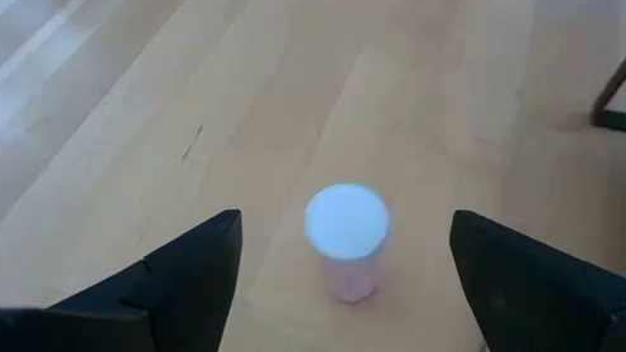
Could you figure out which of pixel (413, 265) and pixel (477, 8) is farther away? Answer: pixel (477, 8)
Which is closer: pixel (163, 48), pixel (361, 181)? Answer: pixel (361, 181)
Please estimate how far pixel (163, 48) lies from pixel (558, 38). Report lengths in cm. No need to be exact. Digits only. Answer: 25
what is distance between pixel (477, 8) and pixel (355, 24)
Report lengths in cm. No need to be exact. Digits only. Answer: 8
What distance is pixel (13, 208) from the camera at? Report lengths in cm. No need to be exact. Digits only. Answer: 22
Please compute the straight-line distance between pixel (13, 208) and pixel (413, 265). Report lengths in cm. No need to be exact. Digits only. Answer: 21
